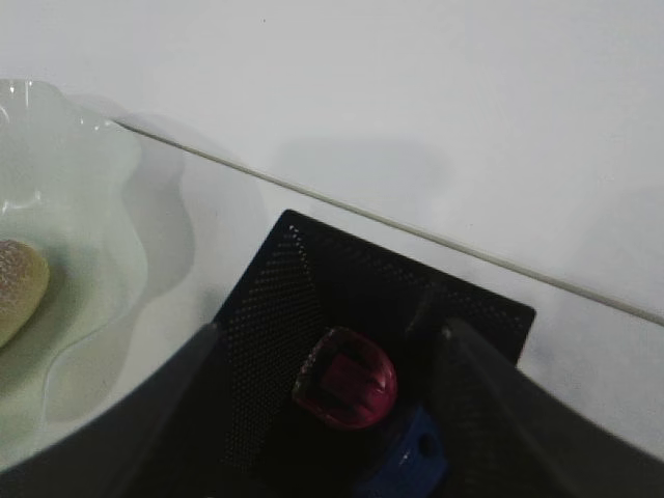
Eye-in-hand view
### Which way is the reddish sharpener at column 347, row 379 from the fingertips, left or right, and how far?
0.8 cm right

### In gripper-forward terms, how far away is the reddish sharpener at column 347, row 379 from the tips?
6.2 cm

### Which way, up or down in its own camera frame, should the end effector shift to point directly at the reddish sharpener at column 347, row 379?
Down

